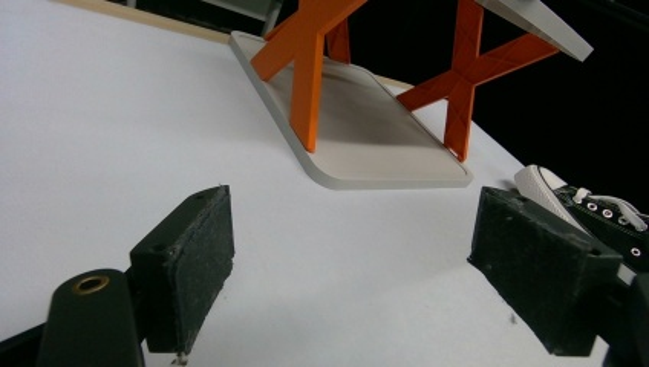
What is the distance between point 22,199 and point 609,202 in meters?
0.57

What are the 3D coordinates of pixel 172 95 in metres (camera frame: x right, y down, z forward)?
(-0.122, -0.071, 0.264)

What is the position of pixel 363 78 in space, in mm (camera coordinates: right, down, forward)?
(59, -160, 505)

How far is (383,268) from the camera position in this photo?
22.7 cm

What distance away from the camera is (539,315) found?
77 mm

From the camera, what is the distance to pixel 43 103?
19.8 centimetres

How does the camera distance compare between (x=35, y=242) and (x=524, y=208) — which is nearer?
(x=524, y=208)

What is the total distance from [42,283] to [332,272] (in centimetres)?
13.8

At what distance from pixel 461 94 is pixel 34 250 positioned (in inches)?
16.98

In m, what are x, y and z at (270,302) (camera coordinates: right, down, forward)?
(-0.028, 0.061, 0.170)

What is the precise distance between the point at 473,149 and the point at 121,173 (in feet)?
1.61

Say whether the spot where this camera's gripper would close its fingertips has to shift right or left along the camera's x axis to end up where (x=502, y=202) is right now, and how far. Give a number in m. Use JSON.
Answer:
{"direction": "right", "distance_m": 0.038}

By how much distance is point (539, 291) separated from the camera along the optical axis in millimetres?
77

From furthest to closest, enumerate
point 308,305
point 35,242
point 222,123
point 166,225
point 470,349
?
point 222,123, point 470,349, point 308,305, point 35,242, point 166,225

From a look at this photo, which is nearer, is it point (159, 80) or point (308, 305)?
point (308, 305)

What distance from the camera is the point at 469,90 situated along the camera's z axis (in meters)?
0.41

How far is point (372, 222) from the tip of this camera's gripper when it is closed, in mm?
151

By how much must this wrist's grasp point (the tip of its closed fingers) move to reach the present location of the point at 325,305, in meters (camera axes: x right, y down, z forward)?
(-0.009, 0.060, 0.070)

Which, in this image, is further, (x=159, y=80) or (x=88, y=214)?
(x=159, y=80)

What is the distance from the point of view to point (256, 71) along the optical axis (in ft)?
1.10

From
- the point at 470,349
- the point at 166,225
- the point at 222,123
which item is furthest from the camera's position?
the point at 222,123

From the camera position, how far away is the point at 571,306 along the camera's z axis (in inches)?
2.72

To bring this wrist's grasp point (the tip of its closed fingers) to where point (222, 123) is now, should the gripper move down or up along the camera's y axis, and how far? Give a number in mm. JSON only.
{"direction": "up", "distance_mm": 56}

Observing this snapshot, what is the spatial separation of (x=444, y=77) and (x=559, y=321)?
0.41m

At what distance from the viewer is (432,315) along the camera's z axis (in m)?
0.21

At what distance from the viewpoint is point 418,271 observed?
0.24m
